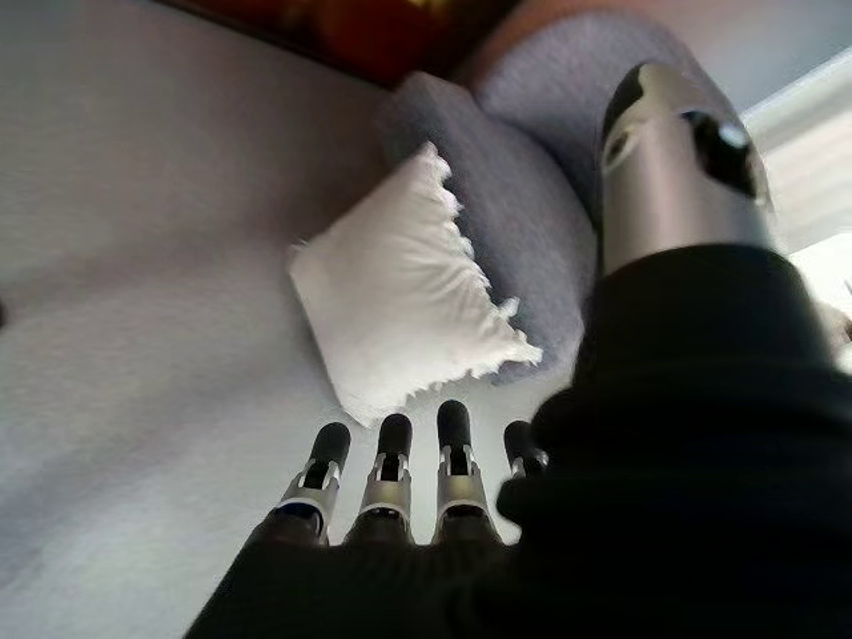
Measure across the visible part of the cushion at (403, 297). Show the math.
True size ≈ 37.3 cm
Opposite edges: (358, 203), (443, 381)
Size in the image = √((443 - 358)² + (381 - 203)²) = 197 px
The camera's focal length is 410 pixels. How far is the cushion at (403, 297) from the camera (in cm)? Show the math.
Distance = focal length × true size / size in the image = 410 × 37.3 / 197 = 77.6 cm
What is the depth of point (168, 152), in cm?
84.1
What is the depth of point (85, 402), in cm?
61.2
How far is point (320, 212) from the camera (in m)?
1.056
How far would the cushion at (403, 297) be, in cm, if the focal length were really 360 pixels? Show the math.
Distance = focal length × true size / size in the image = 360 × 37.3 / 197 = 68.2 cm
